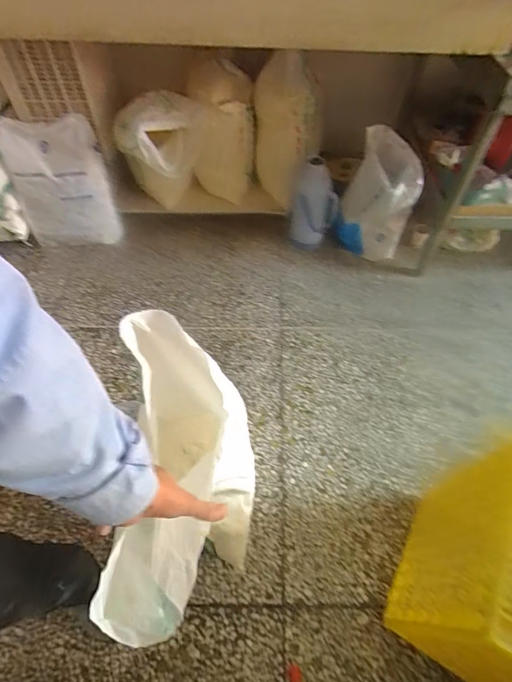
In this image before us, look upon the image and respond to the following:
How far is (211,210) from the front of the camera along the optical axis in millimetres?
1769

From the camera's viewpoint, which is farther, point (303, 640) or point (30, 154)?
point (30, 154)

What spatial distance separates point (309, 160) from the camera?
149.6 cm

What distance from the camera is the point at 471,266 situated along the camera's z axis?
164.3cm

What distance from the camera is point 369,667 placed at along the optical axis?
0.876 metres

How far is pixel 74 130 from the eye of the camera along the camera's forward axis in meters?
1.352

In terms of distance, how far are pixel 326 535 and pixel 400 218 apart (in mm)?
1251

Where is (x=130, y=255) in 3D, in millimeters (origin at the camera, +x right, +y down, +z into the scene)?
(-557, -378, 1656)

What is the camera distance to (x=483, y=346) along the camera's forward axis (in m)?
1.410

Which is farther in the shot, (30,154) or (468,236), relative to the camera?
(468,236)

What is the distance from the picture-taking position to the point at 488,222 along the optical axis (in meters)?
1.373

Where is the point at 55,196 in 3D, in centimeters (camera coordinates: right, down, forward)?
(-77.8, -56.2, 145.2)

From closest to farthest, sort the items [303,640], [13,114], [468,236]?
[303,640]
[13,114]
[468,236]

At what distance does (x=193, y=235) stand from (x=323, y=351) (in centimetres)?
85.3

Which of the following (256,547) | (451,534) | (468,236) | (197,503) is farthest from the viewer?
(468,236)

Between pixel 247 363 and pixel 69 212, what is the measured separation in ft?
3.095

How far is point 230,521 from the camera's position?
956mm

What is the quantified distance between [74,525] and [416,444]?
104.5cm

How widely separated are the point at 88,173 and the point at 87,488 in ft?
4.667

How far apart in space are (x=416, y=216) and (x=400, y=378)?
2.577 feet

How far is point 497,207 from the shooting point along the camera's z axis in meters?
1.305

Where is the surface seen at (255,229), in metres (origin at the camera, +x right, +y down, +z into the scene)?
(-0.001, -0.515, 1.722)

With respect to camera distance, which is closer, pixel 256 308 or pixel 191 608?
pixel 191 608
